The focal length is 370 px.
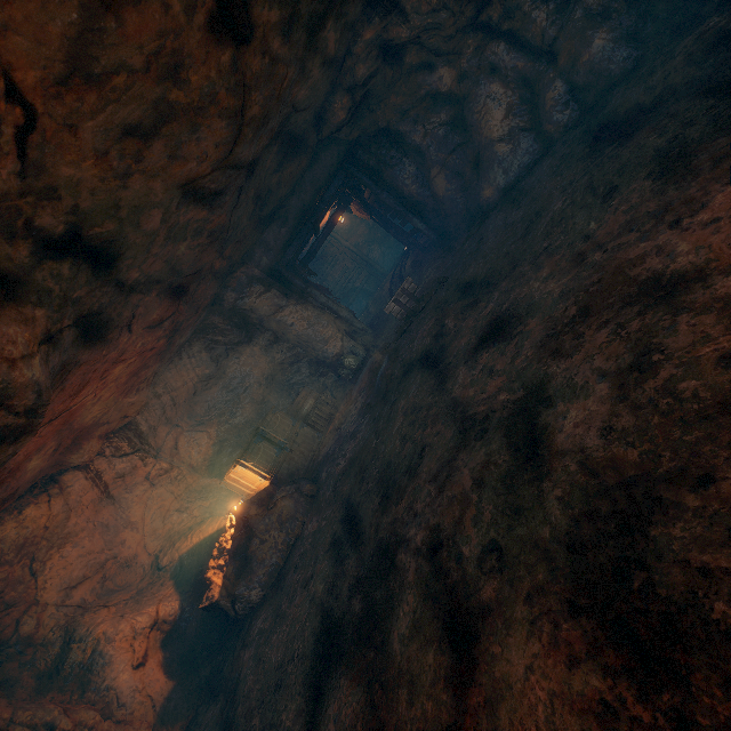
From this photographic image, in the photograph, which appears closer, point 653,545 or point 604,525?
point 653,545

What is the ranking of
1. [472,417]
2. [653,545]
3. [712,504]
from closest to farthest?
[712,504] < [653,545] < [472,417]

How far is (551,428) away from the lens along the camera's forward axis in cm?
352

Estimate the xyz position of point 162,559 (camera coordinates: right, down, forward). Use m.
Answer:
(-5.49, 5.25, 9.91)

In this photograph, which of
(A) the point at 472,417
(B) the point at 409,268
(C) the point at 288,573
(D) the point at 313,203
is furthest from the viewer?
(B) the point at 409,268

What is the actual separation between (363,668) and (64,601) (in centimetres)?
809

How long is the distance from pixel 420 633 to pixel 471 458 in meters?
1.79

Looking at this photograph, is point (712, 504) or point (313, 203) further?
point (313, 203)

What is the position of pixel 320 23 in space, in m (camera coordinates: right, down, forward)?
(-0.64, -4.84, 5.17)

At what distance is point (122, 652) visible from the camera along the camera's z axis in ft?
24.6

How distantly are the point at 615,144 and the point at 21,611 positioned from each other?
13936mm

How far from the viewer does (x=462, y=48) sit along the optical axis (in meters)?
8.55

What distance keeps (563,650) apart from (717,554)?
1.08 m

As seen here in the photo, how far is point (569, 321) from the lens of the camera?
4.20 metres

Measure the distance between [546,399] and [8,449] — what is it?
6099mm

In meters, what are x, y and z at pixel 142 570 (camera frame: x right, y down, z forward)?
(-6.04, 5.55, 9.89)

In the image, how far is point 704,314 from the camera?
9.27ft

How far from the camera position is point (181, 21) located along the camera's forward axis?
3.20 meters

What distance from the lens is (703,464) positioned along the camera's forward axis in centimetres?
225

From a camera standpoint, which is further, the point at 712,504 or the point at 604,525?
the point at 604,525

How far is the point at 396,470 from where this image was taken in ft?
19.0

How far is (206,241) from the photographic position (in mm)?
6914

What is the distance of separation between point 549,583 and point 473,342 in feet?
13.1
